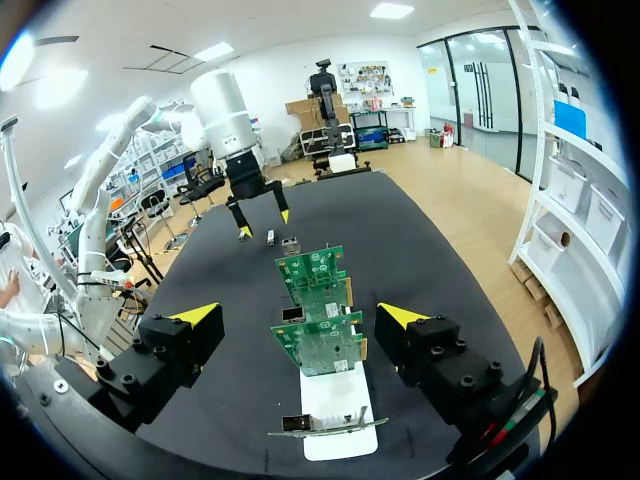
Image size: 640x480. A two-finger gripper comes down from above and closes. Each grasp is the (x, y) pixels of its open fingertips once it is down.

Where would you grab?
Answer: [[268, 341], [373, 321]]

